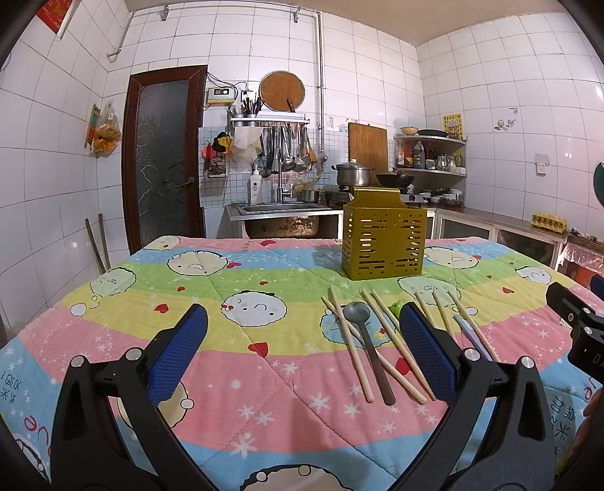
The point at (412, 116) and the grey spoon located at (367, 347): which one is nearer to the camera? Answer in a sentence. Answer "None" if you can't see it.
Measured from the camera, the closer of the point at (412, 116) and the grey spoon located at (367, 347) is the grey spoon located at (367, 347).
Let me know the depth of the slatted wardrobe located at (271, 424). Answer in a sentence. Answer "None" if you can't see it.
None
